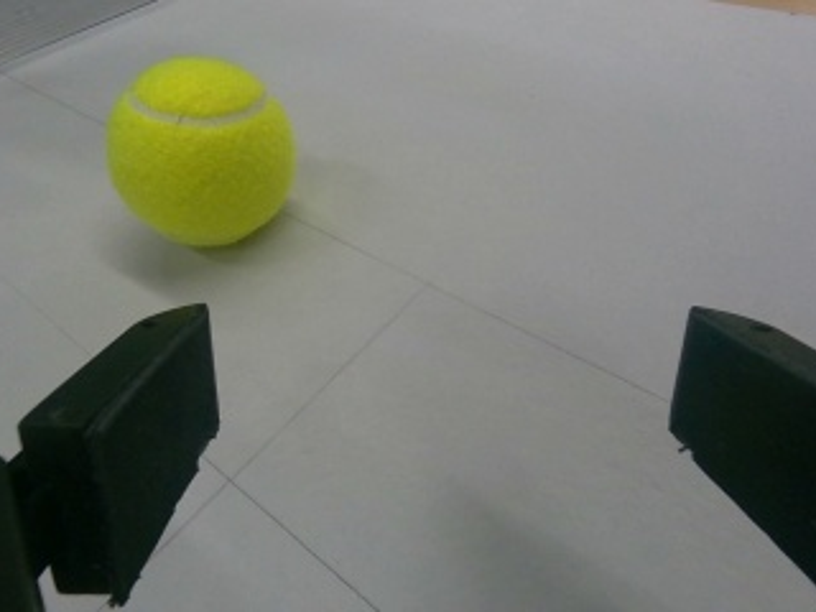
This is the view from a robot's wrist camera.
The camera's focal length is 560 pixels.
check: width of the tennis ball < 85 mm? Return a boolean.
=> True
